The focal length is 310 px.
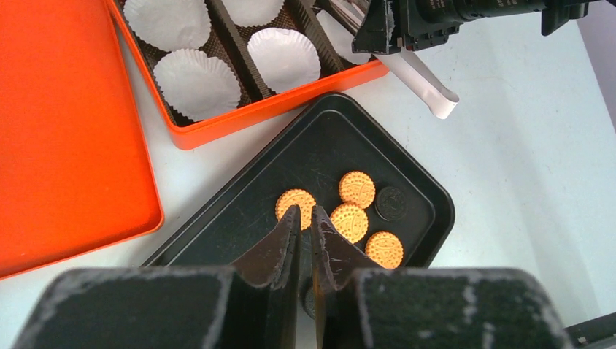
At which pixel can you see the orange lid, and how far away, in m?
(64,131), 0.318 m

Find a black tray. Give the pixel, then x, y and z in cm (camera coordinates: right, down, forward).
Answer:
[319, 152], at (1.4, -2.7, 39.8)

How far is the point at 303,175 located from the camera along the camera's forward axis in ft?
1.261

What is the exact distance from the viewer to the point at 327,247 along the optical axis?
0.304ft

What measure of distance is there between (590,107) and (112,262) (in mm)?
809

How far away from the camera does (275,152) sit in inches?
14.84

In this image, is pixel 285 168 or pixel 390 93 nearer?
pixel 285 168

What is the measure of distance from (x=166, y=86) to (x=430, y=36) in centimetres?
27.9

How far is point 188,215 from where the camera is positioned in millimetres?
335

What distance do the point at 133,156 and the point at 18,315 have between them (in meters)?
0.169

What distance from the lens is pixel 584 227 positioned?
1.666 ft

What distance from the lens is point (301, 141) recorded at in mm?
395

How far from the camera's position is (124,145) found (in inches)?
13.04

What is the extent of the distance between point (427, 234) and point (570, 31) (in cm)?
56.6

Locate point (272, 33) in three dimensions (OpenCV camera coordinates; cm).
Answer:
(-4.6, -18.3, 40.8)

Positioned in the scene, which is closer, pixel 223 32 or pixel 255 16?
pixel 223 32

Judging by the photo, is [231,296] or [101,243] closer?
[231,296]

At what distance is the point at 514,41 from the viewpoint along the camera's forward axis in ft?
1.861

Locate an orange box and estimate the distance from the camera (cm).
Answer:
(275, 109), 36.4 cm

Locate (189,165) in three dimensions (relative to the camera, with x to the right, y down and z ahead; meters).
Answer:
(-0.132, -0.010, 0.348)
